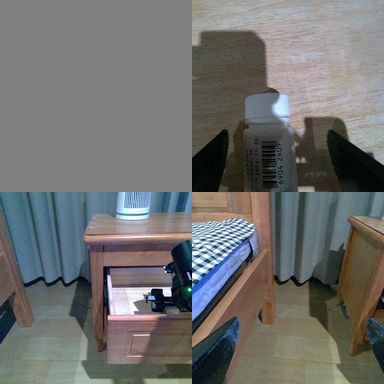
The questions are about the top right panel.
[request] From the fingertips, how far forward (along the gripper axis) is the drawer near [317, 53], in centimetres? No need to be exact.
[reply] 5 centimetres.
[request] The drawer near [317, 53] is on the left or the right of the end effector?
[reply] Right.
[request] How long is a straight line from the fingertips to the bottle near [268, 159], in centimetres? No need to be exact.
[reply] 2 centimetres.
